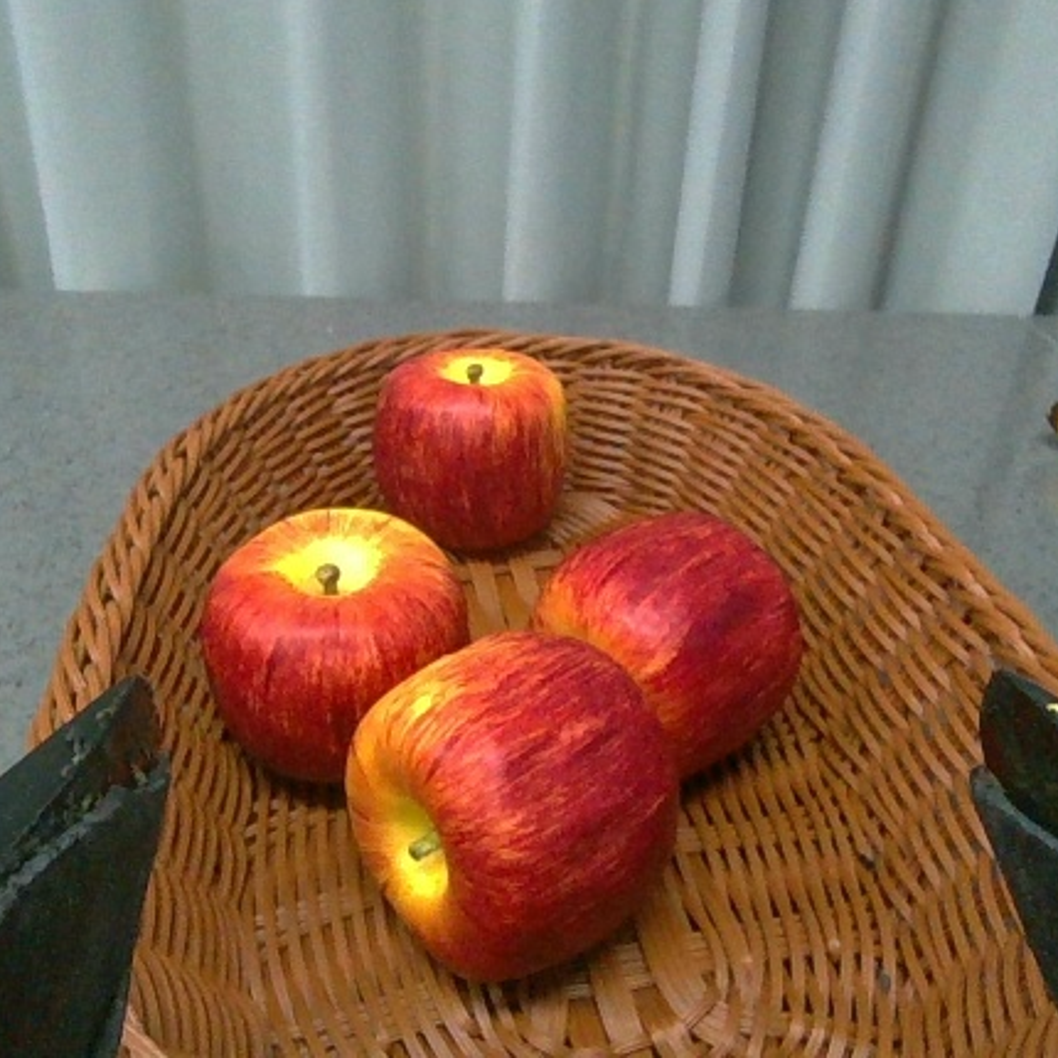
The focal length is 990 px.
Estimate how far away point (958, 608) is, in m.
0.261
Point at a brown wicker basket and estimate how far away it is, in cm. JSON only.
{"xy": [827, 916], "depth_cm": 23.5}
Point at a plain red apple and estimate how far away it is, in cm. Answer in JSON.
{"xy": [510, 781], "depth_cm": 19.2}
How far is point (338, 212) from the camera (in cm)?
61.8
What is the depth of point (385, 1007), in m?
0.215
